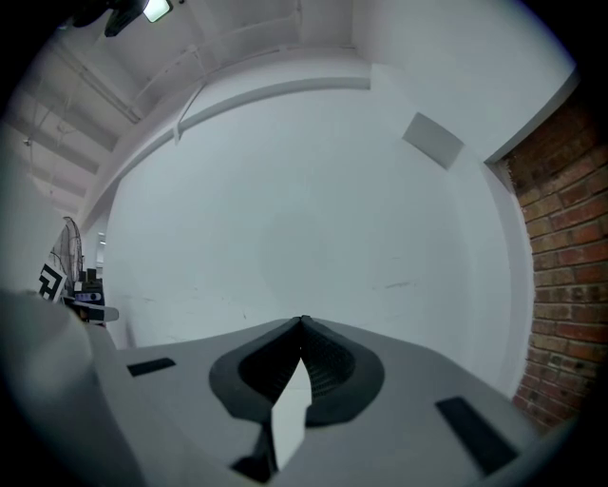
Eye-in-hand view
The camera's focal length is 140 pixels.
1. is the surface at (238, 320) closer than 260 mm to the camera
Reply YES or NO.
NO
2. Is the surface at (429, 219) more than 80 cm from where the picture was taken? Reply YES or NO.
NO
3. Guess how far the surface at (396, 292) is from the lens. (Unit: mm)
About 351 mm
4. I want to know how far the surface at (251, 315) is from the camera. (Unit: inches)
About 15.2 in
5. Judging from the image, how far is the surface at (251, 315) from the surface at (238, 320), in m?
About 0.047 m
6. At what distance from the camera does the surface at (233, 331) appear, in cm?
About 37.9 cm
